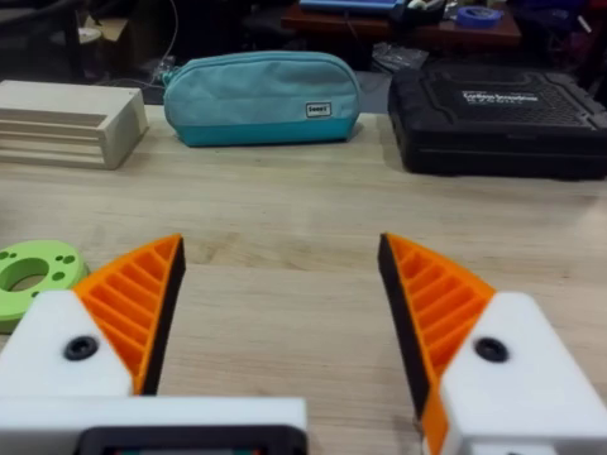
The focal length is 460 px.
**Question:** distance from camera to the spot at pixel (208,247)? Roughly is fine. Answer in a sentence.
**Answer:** The distance between the lens and the spot at pixel (208,247) is 0.42 m.

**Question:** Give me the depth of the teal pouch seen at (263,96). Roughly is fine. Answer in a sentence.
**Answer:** In this image, the depth of the teal pouch seen at (263,96) is roughly 0.54 m.

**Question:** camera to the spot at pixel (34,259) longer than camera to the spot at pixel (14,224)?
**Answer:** No.

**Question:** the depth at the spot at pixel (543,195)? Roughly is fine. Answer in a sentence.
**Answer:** The spot at pixel (543,195) is at a depth of 0.50 m.

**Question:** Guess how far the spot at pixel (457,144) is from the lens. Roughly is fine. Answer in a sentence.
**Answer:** The distance from the camera to the spot at pixel (457,144) is 0.50 m.

